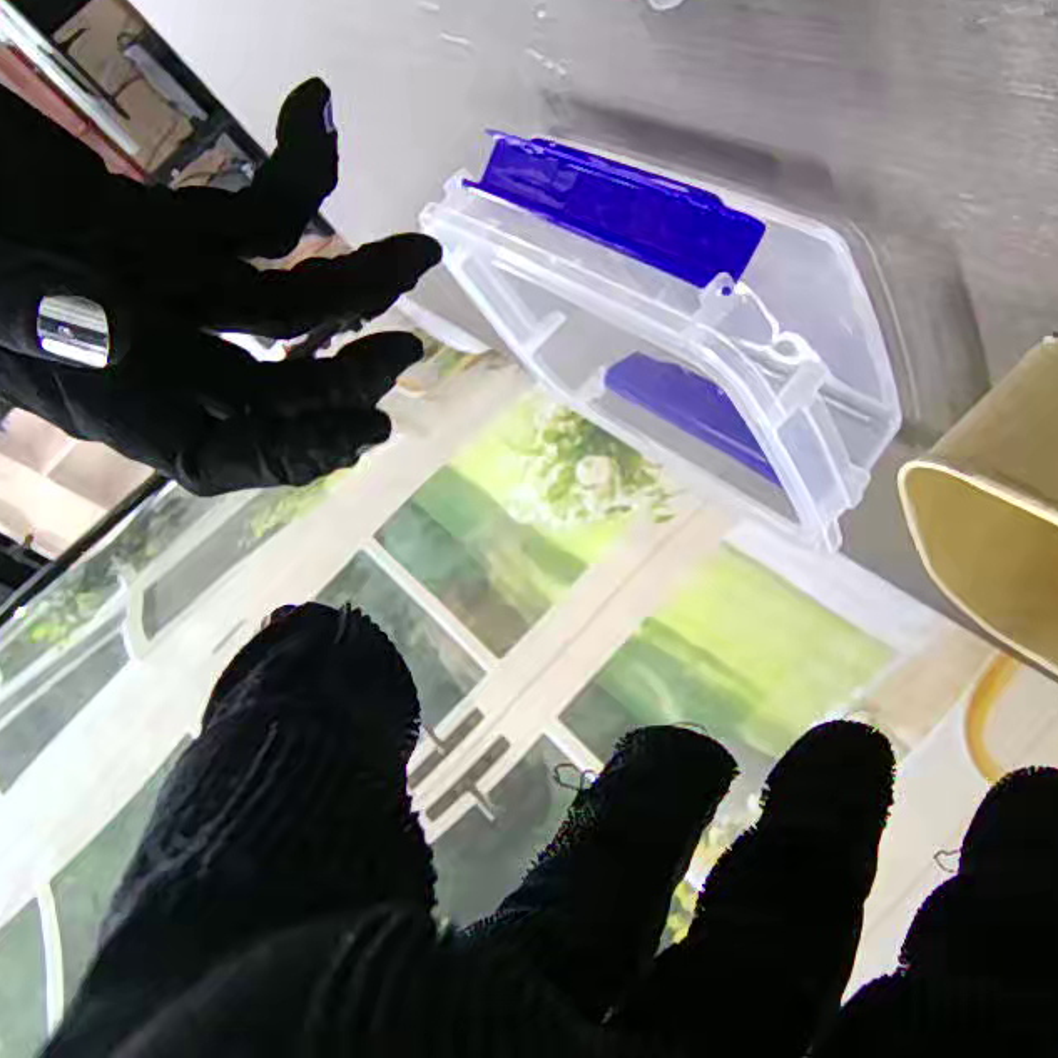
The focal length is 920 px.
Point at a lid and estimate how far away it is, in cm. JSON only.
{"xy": [667, 295], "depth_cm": 29.5}
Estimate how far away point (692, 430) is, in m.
0.431
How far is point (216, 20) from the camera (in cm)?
63.0
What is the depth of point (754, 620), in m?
0.603
